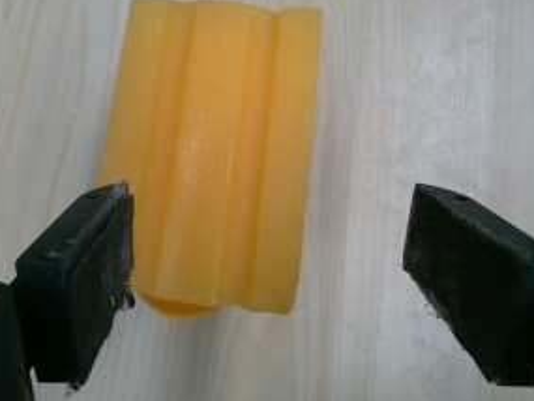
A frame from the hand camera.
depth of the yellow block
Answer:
5.4 inches
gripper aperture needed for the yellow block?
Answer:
2.7 inches
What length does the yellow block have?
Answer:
4.5 inches
